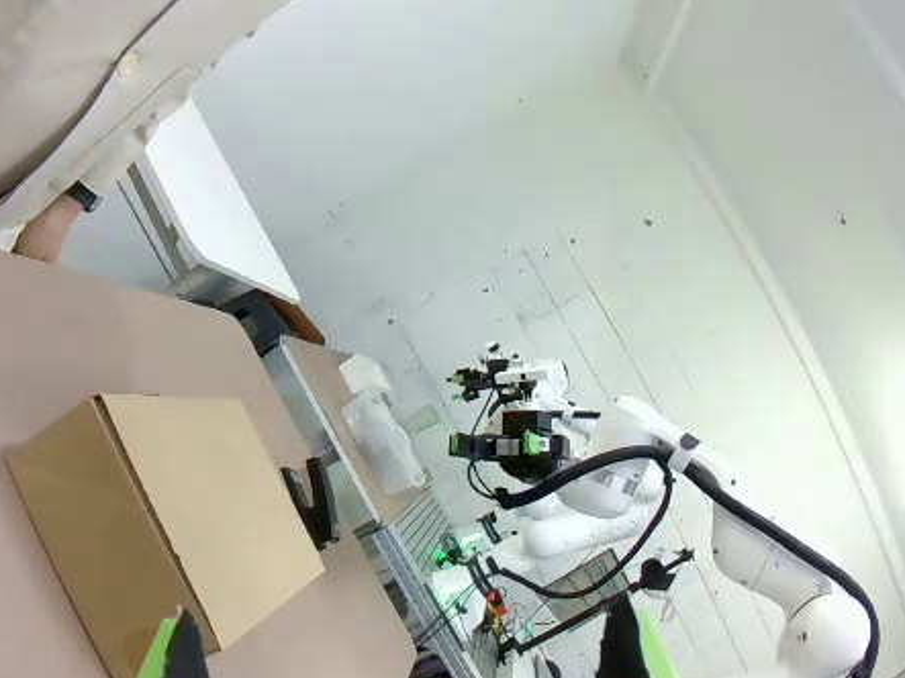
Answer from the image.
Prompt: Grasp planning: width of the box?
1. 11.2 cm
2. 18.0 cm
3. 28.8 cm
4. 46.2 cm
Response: 2.

